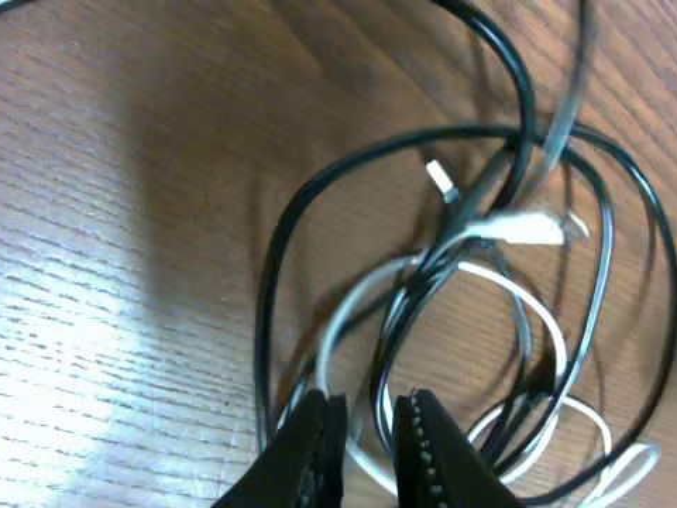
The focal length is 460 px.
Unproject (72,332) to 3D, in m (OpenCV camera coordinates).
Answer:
(-0.078, 0.023, 0.141)

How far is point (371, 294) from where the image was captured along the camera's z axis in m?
0.169

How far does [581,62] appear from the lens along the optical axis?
7.03 inches

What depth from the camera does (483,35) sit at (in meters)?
0.163

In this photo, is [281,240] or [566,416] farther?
[566,416]

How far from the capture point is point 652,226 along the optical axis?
209mm

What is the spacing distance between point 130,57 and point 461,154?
4.43 inches

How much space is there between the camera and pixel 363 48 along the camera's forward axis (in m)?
0.151

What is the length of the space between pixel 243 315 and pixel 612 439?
0.206 meters

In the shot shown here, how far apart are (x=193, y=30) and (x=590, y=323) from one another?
20.2 centimetres

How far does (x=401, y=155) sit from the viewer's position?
16.2 cm

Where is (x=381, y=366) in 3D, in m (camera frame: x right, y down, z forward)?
(0.017, 0.043, 0.176)

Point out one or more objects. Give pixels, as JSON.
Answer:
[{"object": "white cable", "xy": [547, 319]}]

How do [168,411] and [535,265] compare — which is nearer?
[168,411]

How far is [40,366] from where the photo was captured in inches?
5.50

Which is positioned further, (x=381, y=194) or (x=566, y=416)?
(x=566, y=416)

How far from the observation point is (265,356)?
0.161m

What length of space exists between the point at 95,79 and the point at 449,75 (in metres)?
0.112
